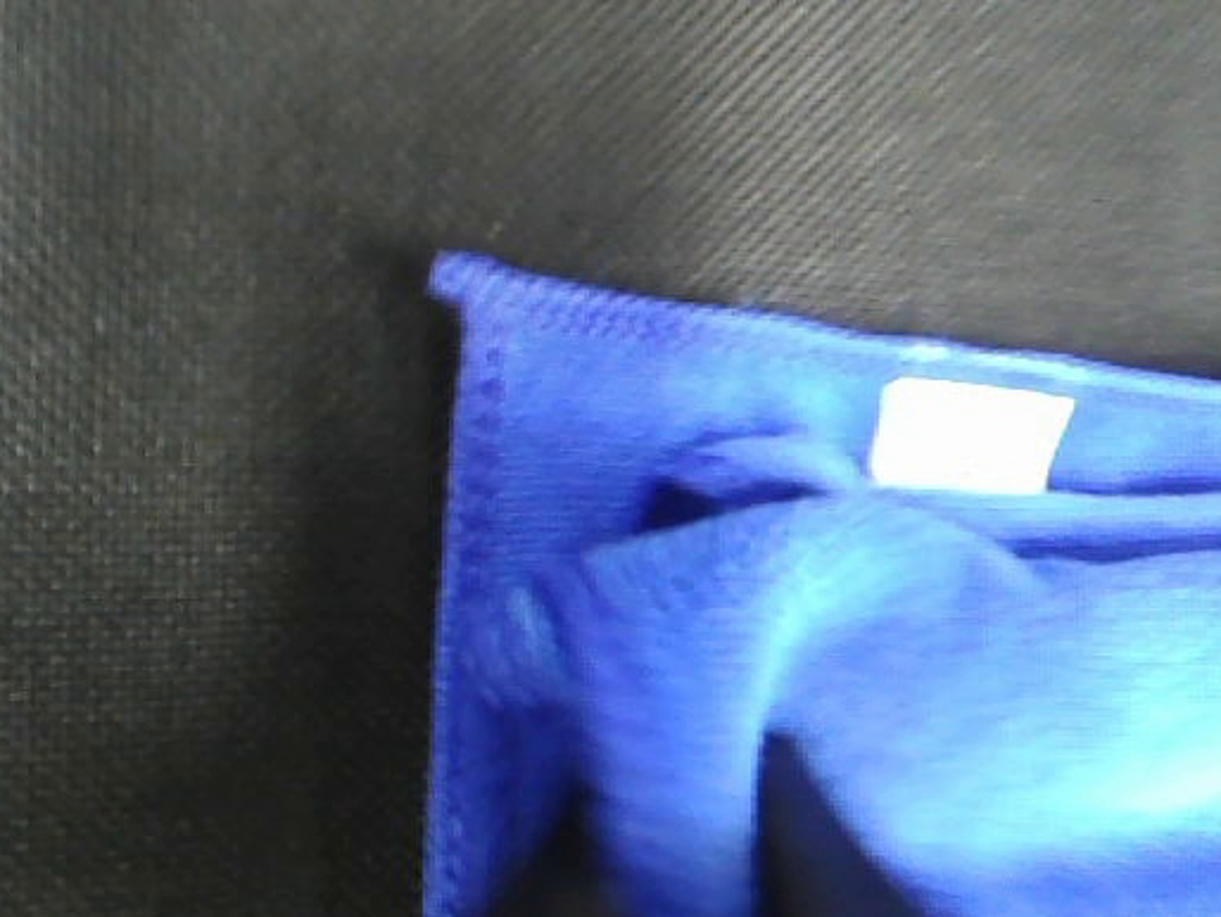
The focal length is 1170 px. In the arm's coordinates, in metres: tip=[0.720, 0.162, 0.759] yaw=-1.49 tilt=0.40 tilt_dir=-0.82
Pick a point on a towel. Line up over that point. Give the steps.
Towel: at (932, 690)
Where the gripper would land: (617, 748)
Offset right in the picture ≈ 0.033 m
Offset up in the picture ≈ 0.009 m
Picture right, in the arm's axes = (cos(yaw), sin(yaw)) = (cos(-1.49), sin(-1.49)) = (0.081, -0.997)
Picture up, in the arm's axes = (-sin(yaw), cos(yaw)) = (0.997, 0.081)
Move = offset right × picture right + offset up × picture up = 0.033 × (0.081, -0.997) + 0.009 × (0.997, 0.081) = (0.012, -0.032) m
New position = tip + move = (0.720, 0.162) + (0.012, -0.032) = (0.732, 0.130) m
Length of the move = √(0.012² + (-0.032)²) = 0.034 m
Lined up already (within 0.02 m)? 0.034 ≥ 0.02, so no
